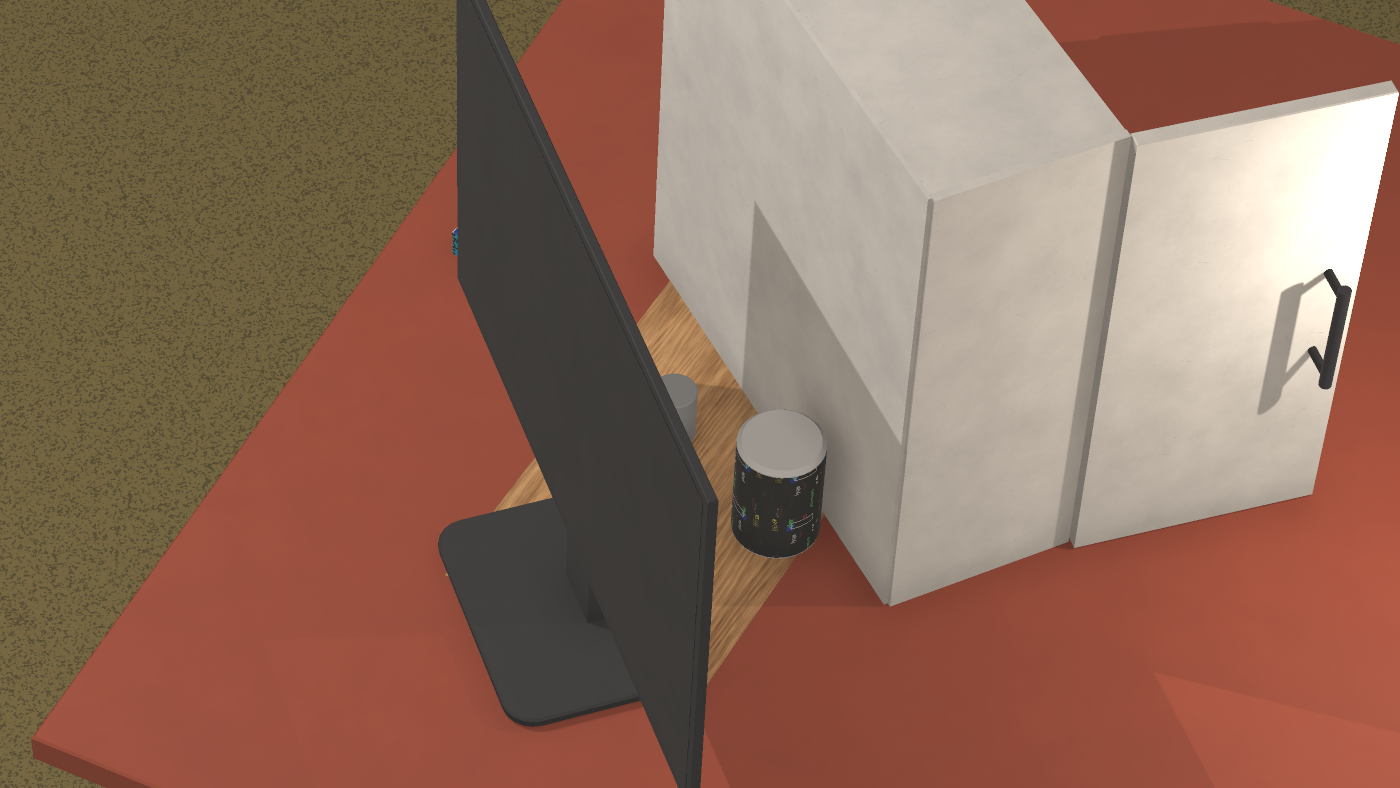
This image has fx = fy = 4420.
Query: Measure how far the monitor at x=596, y=437 and the can at x=778, y=483 are from each other. (in centimetres)
Result: approximately 26 cm
Query: please estimate depth for point x=949, y=513
(in centimetres)
Result: approximately 356 cm
Query: dist point x=158, y=204 to point x=885, y=534 (centimetres)?
Result: approximately 169 cm
Query: Measure how far point x=448, y=31 and point x=949, y=513 are from each other. (in centimetres)
Result: approximately 183 cm
Query: Does the gap between the lens and the monitor at x=596, y=437 exceed 200 cm?
Result: yes
Query: Report the depth difference of point x=448, y=31 with respect to point x=1176, y=430. (in centimetres)
Result: approximately 166 cm
Query: Please report the distance between the lens and the can at x=778, y=483. (in centimetres)
Result: approximately 357 cm
Query: does point x=930, y=372 exceed 190 cm in distance from the camera
Result: yes
